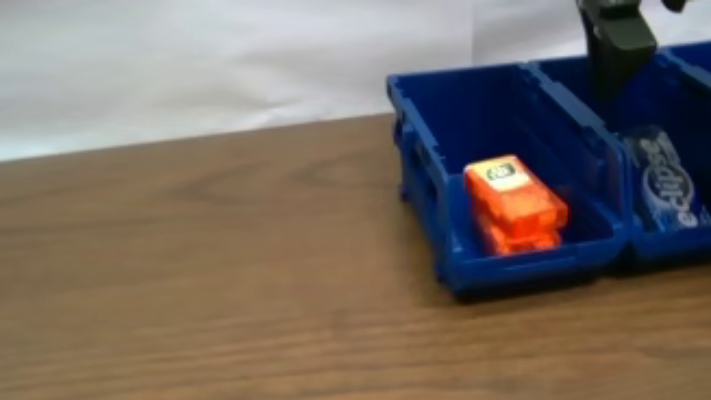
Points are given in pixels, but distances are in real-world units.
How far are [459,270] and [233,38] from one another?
31.2 cm

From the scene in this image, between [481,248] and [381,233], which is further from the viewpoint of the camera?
[381,233]

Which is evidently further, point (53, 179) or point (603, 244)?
point (53, 179)

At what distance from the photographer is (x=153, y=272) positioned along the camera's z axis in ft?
1.46

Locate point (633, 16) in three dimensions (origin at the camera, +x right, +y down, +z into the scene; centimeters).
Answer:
(13.0, -8.6, 32.4)

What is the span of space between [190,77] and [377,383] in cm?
34.7

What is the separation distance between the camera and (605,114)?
513 mm

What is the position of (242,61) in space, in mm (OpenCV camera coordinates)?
(-93, -114, 593)

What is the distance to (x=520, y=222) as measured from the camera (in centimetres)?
38.9

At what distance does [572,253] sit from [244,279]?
0.19 m

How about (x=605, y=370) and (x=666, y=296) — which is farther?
(x=666, y=296)

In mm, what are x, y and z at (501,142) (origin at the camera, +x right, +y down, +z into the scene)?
(107, -42, 508)

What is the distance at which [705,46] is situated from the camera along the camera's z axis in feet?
1.65

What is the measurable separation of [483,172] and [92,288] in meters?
0.25

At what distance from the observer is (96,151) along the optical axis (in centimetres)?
60.9

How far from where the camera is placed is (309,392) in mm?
343

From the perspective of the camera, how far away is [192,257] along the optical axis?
45.6 cm

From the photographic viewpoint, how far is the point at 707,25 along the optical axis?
25.10 inches

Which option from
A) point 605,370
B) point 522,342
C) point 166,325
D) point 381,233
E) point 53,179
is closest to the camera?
point 605,370

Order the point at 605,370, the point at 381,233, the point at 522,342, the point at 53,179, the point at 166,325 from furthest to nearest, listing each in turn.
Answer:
the point at 53,179
the point at 381,233
the point at 166,325
the point at 522,342
the point at 605,370

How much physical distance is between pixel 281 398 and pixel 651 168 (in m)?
0.26

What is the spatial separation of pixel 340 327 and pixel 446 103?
18.6cm

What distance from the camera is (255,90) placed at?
1.991 feet
